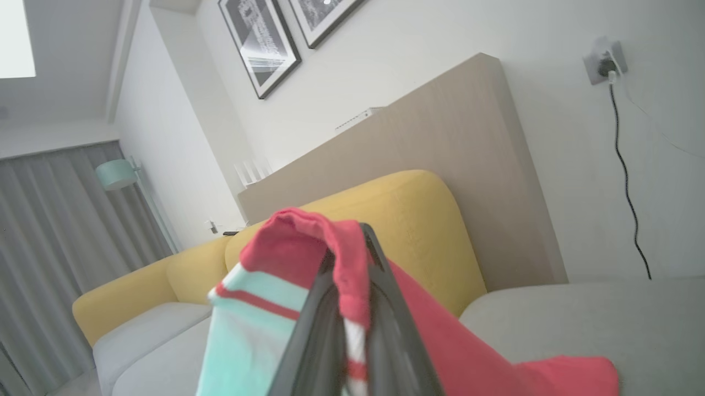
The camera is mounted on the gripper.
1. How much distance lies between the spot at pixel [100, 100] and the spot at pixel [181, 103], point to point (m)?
About 1.565 m apart.
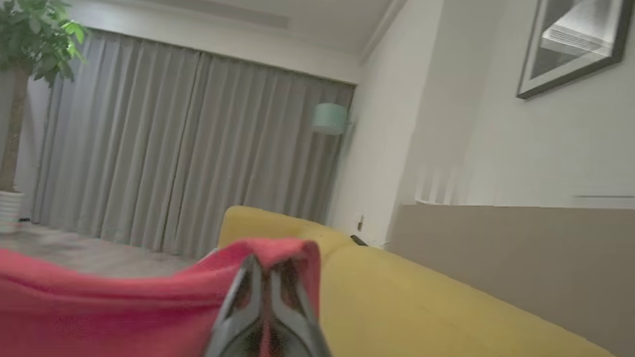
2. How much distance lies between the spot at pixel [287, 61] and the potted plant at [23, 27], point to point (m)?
About 2.123 m apart.
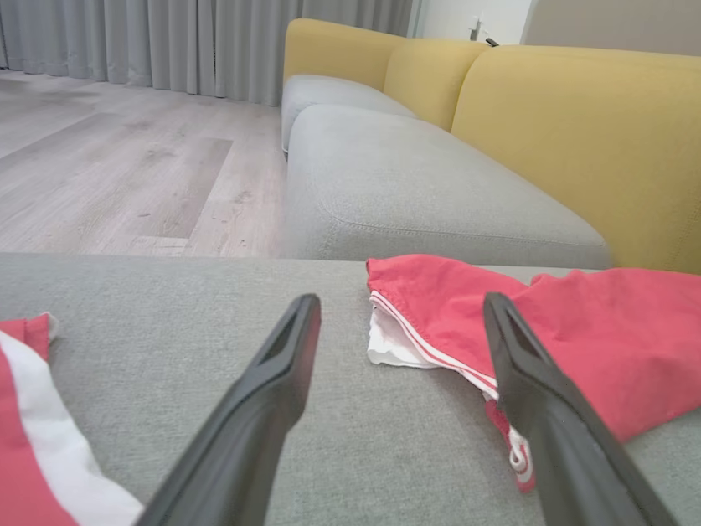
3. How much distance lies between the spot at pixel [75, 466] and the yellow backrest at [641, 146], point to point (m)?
About 0.891 m apart.
